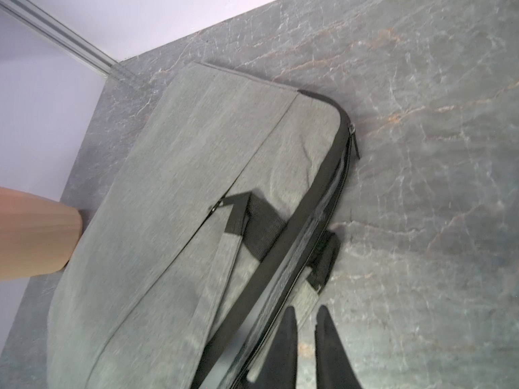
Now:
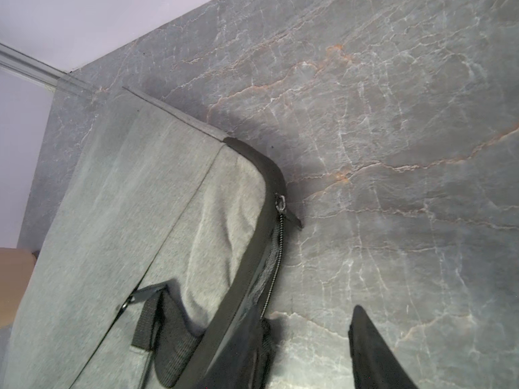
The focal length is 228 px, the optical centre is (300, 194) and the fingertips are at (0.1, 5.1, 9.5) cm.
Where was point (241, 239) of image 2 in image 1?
[321, 151]
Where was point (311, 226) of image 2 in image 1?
[368, 156]
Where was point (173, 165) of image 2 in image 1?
[254, 109]
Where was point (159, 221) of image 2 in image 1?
[244, 147]
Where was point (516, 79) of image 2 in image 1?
out of view
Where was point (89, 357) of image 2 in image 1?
[183, 245]
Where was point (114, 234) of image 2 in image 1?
[203, 158]
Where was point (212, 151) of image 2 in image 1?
[289, 97]
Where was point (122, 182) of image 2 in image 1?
[201, 127]
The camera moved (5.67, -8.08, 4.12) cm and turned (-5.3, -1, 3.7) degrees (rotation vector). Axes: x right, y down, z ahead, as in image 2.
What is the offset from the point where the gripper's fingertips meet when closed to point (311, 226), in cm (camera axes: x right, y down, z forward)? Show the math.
Match in image 1: (368, 156)
Lens distortion: small
Corrected for the turn = (368, 156) rotated by (5.3, 1, -3.7) degrees = (370, 129)
Disparity in y = 129 - 226 = -97 px
Pixels from centre = 129 - 194 = -65 px
Depth = (focal length * move down - pixels from centre * move ahead) / disparity = (228 * (-8.08) - (-65) * 4.12) / (-97) = (-1842.24 - (-267.8)) / (-97) = -1574.44 / (-97) = 16.2 cm
Right of the camera = (x - centre x) * depth / focal length = (311 - 300) * 16.2 / 228 = 0.8 cm
Down from the camera = (y - centre y) * depth / focal length = (226 - 194) * 16.2 / 228 = 2.3 cm
Offset = (right, down, depth) - fingertips = (0.8, 2.3, 16.2) - (0.1, 5.1, 9.5) = (0.7, -2.8, 6.7) cm
Between the fingers? no
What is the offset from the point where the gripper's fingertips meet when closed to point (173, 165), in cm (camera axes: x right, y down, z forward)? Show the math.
Match in image 1: (254, 109)
Lens distortion: small
Corrected for the turn = (254, 109) rotated by (5.3, 1, -3.7) degrees = (250, 88)
Disparity in x = 250 - 173 = 77 px
Pixels from centre = 250 - 300 = -50 px
Depth = (focal length * move right - pixels from centre * move ahead) / disparity = (228 * 5.67 - (-50) * 4.12) / 77 = (1292.76 - (-206)) / 77 = 1498.76 / 77 = 19.5 cm
Right of the camera: about -10.9 cm
Down from the camera: about -2.3 cm
Offset = (right, down, depth) - fingertips = (-10.9, -2.3, 19.5) - (0.1, 5.1, 9.5) = (-11.0, -7.4, 10.0) cm
Between the fingers? no
